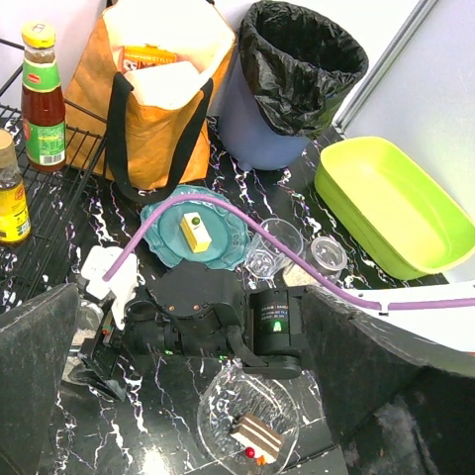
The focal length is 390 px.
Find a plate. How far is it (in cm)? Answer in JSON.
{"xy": [226, 228], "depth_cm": 74.8}
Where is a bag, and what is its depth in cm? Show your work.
Location: (164, 145)
Endpoints: (71, 80), (207, 109)
Apparent size = √((207 − 71)² + (109 − 80)²) = 139 px
Real size ≈ 23.1 cm
Distance from the camera = focal length × real size / apparent size = 390 × 23.1 / 139 = 64.8 cm
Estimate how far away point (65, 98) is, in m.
0.649
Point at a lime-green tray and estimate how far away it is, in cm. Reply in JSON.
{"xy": [411, 227], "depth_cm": 90.2}
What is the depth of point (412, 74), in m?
0.935
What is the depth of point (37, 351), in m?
0.110
